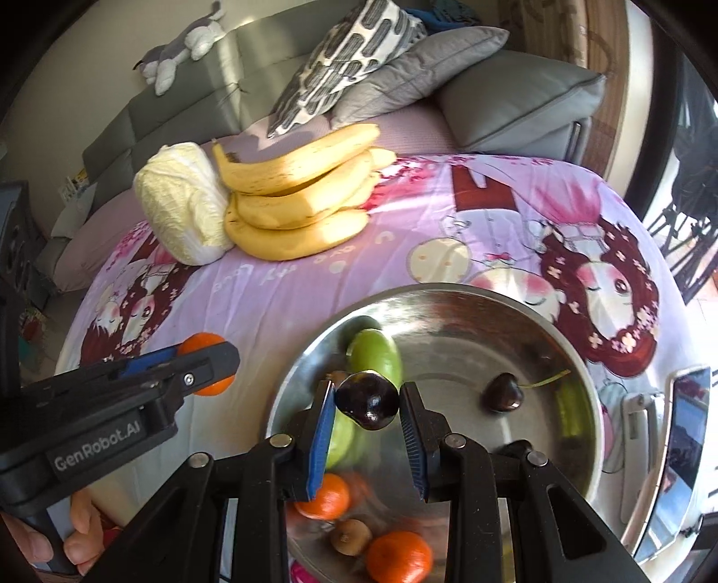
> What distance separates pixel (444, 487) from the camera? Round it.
6 centimetres
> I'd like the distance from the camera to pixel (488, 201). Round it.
29 centimetres
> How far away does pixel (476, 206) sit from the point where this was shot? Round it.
29 centimetres
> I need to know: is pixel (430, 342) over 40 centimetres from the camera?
no
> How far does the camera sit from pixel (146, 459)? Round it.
20 centimetres
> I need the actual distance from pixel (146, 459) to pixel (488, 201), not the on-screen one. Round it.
49 centimetres
